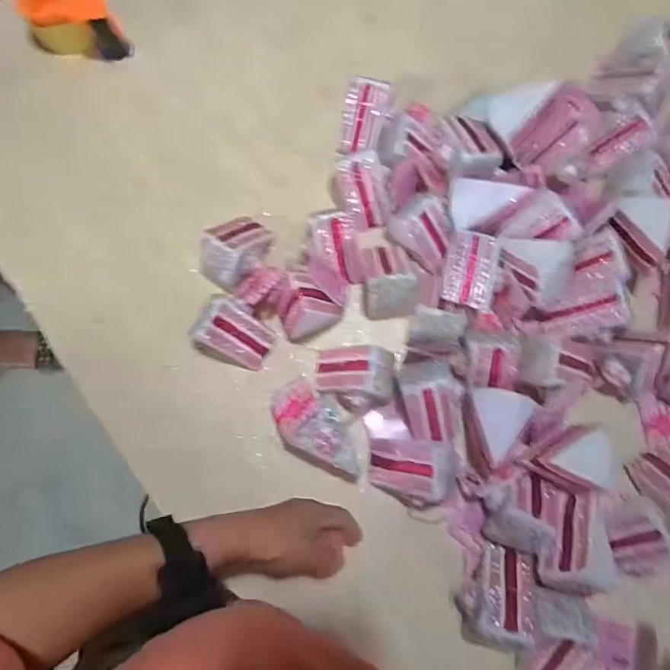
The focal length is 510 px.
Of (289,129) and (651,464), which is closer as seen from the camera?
(651,464)

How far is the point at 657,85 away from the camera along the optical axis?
65.5 centimetres

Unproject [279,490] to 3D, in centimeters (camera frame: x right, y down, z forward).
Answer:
(-6.4, 18.0, 59.5)

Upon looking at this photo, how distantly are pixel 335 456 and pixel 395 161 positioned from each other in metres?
0.353

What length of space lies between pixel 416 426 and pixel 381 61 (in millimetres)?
527

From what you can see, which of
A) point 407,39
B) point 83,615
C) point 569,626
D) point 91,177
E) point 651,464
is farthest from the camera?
point 407,39

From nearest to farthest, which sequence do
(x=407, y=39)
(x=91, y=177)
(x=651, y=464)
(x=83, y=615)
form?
1. (x=83, y=615)
2. (x=651, y=464)
3. (x=91, y=177)
4. (x=407, y=39)

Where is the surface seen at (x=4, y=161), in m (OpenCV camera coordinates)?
(-0.404, -0.212, 0.629)

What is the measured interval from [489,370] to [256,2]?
2.031 feet

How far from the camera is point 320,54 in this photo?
28.61 inches

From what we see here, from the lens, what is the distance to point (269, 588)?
557mm

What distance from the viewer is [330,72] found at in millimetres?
724

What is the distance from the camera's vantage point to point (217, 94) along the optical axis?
0.717m

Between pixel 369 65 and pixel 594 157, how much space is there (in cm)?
33.6

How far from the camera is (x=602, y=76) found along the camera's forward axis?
27.31 inches

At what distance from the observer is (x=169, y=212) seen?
0.693 meters

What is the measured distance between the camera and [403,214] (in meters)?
0.634

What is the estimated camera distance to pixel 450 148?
2.055 feet

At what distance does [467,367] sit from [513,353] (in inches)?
1.97

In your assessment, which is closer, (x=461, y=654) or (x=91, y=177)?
(x=461, y=654)

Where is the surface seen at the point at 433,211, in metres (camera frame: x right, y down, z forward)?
(0.115, -0.144, 0.600)

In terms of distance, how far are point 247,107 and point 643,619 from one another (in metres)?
0.801

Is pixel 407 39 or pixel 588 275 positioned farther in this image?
pixel 407 39
